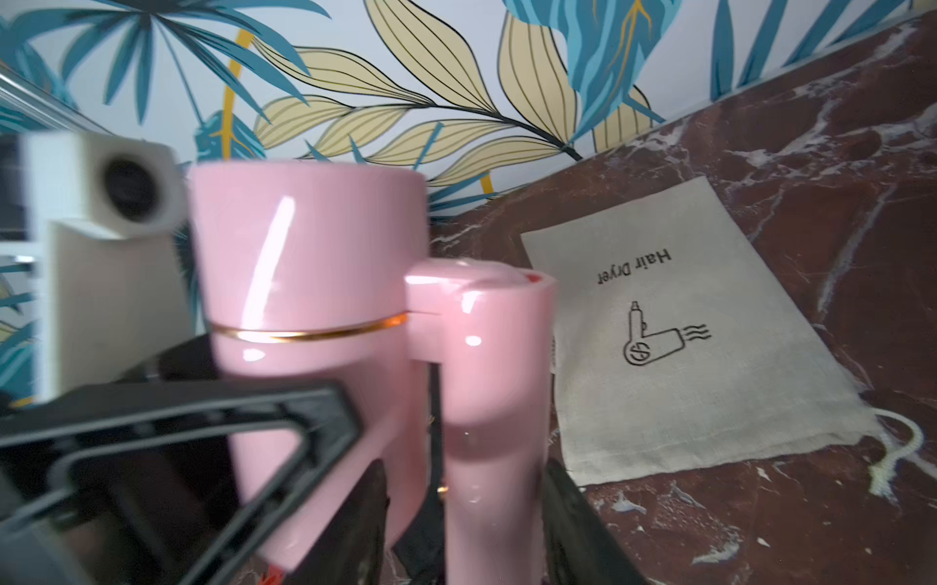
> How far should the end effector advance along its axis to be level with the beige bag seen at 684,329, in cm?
19.4
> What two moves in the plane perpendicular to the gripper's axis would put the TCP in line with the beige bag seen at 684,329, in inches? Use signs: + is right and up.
[+8.1, -3.2]
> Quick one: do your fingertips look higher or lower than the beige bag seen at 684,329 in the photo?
lower
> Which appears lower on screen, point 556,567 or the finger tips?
point 556,567
